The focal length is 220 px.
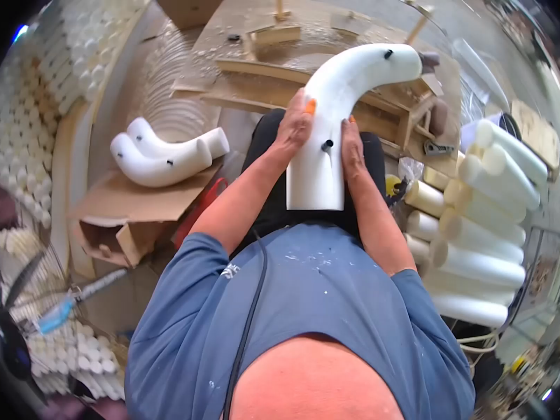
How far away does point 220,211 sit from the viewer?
1.127 ft

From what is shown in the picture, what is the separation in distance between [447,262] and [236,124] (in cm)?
117.8

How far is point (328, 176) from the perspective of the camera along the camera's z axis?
423 mm

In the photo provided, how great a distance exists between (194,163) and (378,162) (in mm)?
679

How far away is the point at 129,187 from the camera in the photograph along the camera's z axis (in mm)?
840

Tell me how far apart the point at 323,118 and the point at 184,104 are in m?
0.945

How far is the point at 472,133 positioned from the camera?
0.910m

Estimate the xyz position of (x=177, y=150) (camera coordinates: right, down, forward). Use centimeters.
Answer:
(-42.3, -24.4, 78.7)

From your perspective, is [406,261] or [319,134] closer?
[406,261]

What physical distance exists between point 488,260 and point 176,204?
4.287 ft

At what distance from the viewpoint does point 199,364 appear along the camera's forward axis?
14.7cm

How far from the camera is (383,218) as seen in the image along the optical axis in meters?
0.389

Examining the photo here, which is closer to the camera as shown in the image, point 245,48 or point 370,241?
point 370,241

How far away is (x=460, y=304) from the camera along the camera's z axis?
26.96 inches

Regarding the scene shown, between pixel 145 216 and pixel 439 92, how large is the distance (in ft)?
3.719

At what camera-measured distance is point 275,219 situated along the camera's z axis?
1.513 ft

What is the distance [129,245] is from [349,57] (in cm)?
93.2

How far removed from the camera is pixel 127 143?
2.774ft

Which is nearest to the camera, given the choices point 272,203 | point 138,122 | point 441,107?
point 272,203

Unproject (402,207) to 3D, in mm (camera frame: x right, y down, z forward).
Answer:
(635, -18, 988)

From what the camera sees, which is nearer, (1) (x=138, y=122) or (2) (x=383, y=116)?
(2) (x=383, y=116)

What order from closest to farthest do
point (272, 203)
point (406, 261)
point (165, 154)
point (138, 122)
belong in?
point (406, 261)
point (272, 203)
point (165, 154)
point (138, 122)

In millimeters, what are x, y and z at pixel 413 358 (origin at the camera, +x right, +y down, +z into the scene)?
(137, 155, 151)
